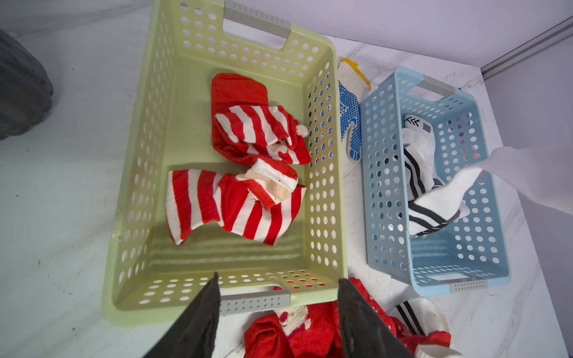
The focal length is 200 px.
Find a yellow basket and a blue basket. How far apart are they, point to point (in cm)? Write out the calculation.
Yellow basket: at (158, 274), depth ~ 22.2 cm
Blue basket: at (454, 260), depth ~ 36.6 cm
Difference in the image plane ~ 45.3 cm
Depth difference = 36.6 - 22.2 = 14.4 cm
Distance = sqrt(difference in the image plane**2 + depth difference**2) = sqrt(45.3**2 + 14.4**2) = 47.5 cm
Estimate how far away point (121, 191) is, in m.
0.158
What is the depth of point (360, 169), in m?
0.350
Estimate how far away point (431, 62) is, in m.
0.487
